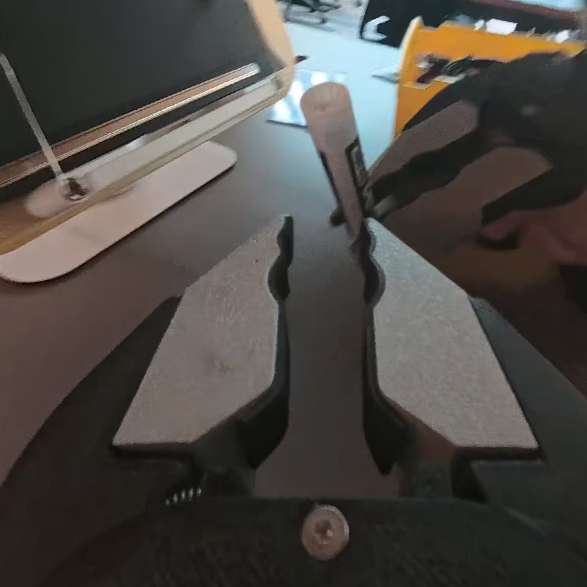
Input: the depth at the spot at column 455, row 139?
(A) 3.6 in
(B) 0.8 in
(C) 1.8 in
(D) 7.6 in
Output: D
Input: Let me check the distance from the spot at column 283, row 428 to the spot at column 8, row 28.
(A) 9.4 in
(B) 5.9 in
(C) 3.8 in
Output: A
Input: Compute the depth of the spot at column 68, row 154 in camera coordinates.
(A) 5.2 in
(B) 8.4 in
Output: B
Input: Does the spot at column 498, row 121 or the spot at column 223, row 390 sit farther from the camera?
(A) the spot at column 223, row 390
(B) the spot at column 498, row 121
Output: B
Input: distance camera the spot at column 453, row 315
(A) 3.4 in
(B) 6.9 in
Output: A
Input: Which is the more faraway one, the spot at column 283, row 428 or the spot at column 8, row 28?
(A) the spot at column 283, row 428
(B) the spot at column 8, row 28
Output: B
Input: How far does the spot at column 68, row 154 sit from the spot at column 498, row 121?
(A) 1.0 in
(B) 4.3 in
(C) 9.1 in
(D) 2.0 in
Output: C
Input: How far do you reckon the spot at column 455, row 139 is from the spot at column 453, row 315?
(A) 5.7 in
(B) 2.6 in
Output: A
